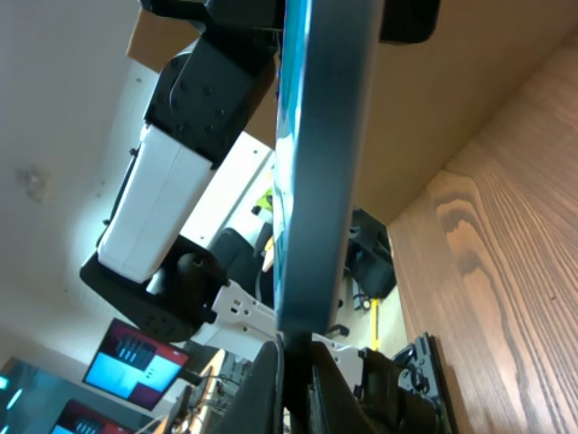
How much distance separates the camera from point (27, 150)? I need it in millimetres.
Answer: I'd say 3174 millimetres.
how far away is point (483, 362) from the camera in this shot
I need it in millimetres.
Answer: 520 millimetres or so.
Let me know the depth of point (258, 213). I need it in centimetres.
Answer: The camera is 261.9 centimetres from point (258, 213).
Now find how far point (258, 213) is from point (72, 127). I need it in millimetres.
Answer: Around 1680 millimetres.
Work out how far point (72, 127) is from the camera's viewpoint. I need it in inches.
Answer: 120.1 inches.
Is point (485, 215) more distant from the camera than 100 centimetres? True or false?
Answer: false
